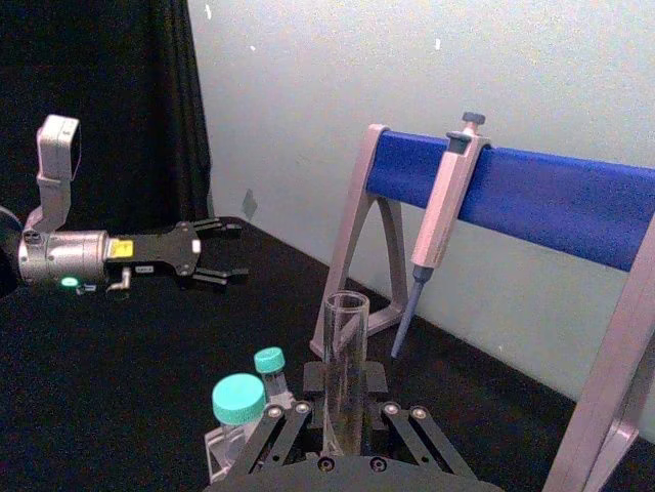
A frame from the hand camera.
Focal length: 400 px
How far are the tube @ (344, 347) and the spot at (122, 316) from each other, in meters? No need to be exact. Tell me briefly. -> Between the tube @ (344, 347) and the spot at (122, 316), the distance is 0.54 meters.
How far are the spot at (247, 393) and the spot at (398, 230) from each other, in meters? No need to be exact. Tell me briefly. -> Between the spot at (247, 393) and the spot at (398, 230), the distance is 0.31 meters.
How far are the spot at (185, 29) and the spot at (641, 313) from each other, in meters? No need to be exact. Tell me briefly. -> Between the spot at (185, 29) and the spot at (641, 313), the distance is 1.04 meters.
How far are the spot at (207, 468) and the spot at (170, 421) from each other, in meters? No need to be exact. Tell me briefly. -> Between the spot at (207, 468) and the spot at (170, 421), the distance is 0.07 meters.
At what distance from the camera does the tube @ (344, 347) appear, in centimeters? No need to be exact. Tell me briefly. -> The camera is separated from the tube @ (344, 347) by 14 centimeters.
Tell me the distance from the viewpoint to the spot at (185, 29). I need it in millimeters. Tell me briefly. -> The spot at (185, 29) has a depth from the camera of 951 millimeters.
